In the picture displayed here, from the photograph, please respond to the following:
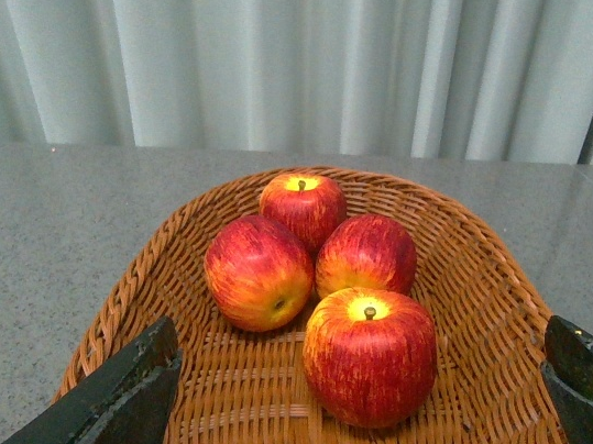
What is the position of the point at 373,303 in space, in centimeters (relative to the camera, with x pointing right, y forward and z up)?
(4.0, 22.4, -4.2)

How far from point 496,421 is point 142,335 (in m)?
0.201

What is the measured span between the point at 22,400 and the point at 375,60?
517 millimetres

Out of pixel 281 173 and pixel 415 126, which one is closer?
pixel 281 173

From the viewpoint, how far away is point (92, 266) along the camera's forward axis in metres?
0.377

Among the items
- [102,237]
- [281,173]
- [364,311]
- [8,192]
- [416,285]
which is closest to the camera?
[364,311]

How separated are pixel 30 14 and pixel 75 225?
30.4cm

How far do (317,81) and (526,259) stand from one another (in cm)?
36.2

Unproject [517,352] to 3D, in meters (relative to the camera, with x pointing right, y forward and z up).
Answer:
(0.119, 0.229, -0.070)

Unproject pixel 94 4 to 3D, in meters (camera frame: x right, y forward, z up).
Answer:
(-0.261, 0.579, 0.280)

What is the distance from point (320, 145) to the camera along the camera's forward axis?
2.130 ft

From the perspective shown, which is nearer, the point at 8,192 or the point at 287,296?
the point at 287,296

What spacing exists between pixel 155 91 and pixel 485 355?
1.715ft

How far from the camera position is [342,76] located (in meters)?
0.589

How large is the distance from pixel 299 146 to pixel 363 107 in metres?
0.112

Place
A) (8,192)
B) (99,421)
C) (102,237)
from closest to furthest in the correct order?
(99,421) < (102,237) < (8,192)

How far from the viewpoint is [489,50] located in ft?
1.831

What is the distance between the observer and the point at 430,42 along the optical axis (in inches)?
21.68

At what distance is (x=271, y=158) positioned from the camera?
0.606 meters

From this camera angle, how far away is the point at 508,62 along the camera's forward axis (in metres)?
0.555

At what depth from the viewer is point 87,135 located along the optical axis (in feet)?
2.114

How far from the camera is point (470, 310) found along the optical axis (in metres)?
0.280

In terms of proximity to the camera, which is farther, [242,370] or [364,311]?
[242,370]
